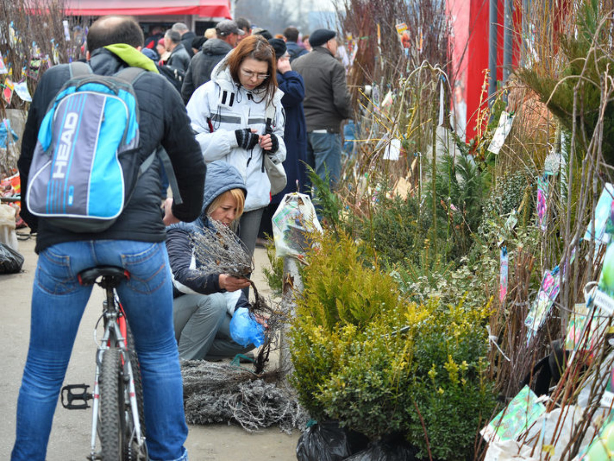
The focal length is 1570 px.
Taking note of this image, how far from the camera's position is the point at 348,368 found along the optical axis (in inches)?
226

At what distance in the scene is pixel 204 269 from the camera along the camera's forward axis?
7.50 meters

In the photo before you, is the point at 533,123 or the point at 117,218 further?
the point at 533,123

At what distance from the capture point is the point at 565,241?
181 inches

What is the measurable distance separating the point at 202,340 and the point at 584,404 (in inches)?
164

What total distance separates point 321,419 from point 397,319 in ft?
1.78

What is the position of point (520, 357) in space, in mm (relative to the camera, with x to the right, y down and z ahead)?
(764, 454, 5629)

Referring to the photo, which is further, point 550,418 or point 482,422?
point 482,422

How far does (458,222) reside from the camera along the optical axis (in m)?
8.59

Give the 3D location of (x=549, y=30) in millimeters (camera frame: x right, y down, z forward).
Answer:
(1235, -1017, 8016)

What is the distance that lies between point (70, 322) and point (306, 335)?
1365mm

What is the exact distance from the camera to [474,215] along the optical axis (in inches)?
335

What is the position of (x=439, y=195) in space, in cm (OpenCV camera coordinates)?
(73, -20, 868)

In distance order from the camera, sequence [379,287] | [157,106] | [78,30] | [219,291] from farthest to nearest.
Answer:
[78,30]
[219,291]
[379,287]
[157,106]

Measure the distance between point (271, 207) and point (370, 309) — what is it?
8.89 metres

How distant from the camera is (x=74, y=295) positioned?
5277mm

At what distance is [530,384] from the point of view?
4941 millimetres

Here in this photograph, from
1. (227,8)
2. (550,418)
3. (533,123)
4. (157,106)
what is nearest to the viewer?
(550,418)

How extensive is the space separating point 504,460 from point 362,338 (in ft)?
5.90

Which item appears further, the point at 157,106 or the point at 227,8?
the point at 227,8

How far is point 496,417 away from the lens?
16.1 feet

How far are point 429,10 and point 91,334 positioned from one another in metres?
6.58

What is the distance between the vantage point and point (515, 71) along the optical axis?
560 centimetres
